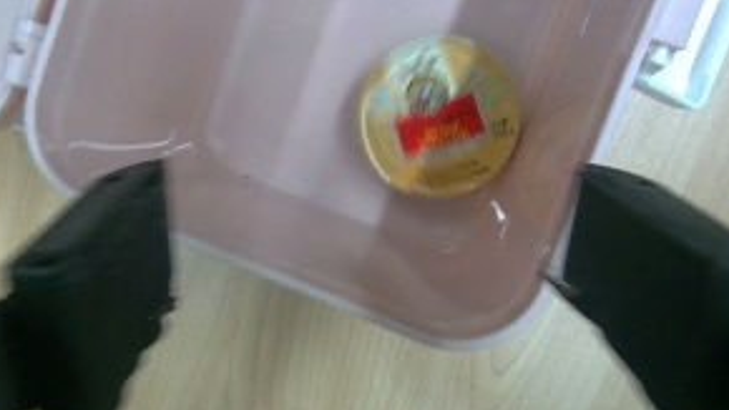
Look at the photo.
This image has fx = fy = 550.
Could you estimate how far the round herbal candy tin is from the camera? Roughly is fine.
approx. 252 millimetres
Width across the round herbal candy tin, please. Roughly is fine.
approx. 71 millimetres
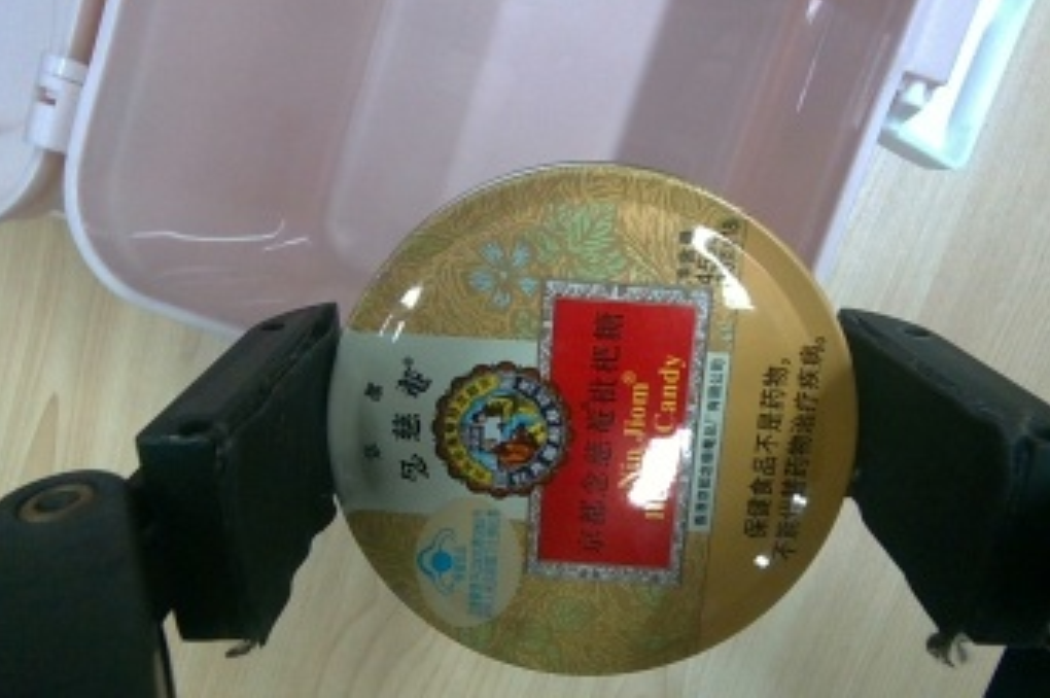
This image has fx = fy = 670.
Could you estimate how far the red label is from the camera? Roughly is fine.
approx. 84 millimetres
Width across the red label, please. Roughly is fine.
approx. 15 millimetres
